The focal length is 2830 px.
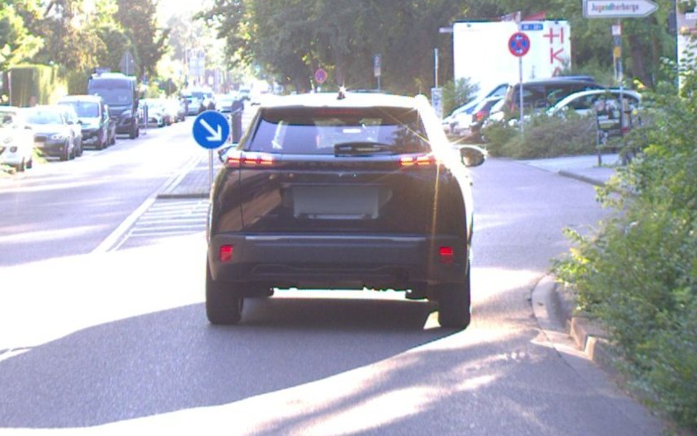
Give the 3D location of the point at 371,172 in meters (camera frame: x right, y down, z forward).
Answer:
(0.15, -0.29, 17.79)

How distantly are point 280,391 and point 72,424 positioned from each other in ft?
5.72

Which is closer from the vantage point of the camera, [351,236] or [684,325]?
[684,325]

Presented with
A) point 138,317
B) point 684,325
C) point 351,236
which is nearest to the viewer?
point 684,325

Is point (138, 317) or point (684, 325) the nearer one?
point (684, 325)

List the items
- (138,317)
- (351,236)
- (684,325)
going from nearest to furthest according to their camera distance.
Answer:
(684,325) → (351,236) → (138,317)

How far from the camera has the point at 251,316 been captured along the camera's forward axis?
18.4 metres

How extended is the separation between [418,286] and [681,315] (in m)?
4.02

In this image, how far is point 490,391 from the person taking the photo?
1484 centimetres

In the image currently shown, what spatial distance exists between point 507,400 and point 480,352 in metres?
2.61

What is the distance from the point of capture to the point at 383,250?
1769 centimetres

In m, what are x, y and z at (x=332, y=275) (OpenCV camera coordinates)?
(-0.10, 0.36, 17.83)

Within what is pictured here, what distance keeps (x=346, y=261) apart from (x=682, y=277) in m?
3.35

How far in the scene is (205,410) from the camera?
13.7 m

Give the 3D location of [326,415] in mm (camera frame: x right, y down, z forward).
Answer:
(-107, 940, 13577)

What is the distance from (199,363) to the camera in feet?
52.6

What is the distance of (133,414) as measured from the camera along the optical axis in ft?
44.5

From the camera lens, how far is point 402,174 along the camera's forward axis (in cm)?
1784

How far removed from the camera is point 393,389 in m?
14.8

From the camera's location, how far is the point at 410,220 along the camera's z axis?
17832 mm

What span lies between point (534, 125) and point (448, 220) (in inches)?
1967

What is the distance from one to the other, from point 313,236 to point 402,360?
1.60 metres
